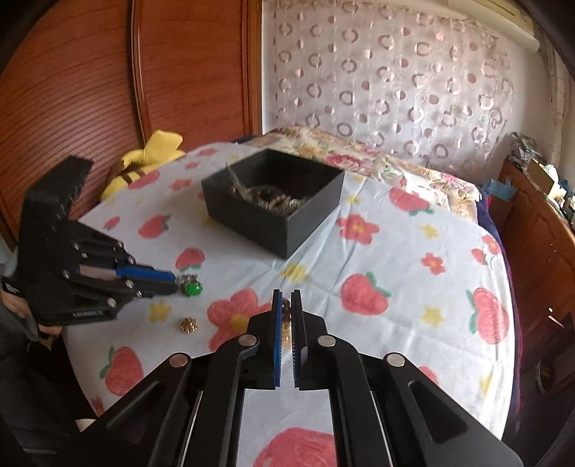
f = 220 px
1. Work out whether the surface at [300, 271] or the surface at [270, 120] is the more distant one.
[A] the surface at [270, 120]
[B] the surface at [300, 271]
A
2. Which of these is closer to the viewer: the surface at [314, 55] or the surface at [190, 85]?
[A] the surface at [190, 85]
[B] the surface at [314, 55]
A
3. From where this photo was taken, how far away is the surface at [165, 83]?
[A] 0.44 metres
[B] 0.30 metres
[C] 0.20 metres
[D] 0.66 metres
D
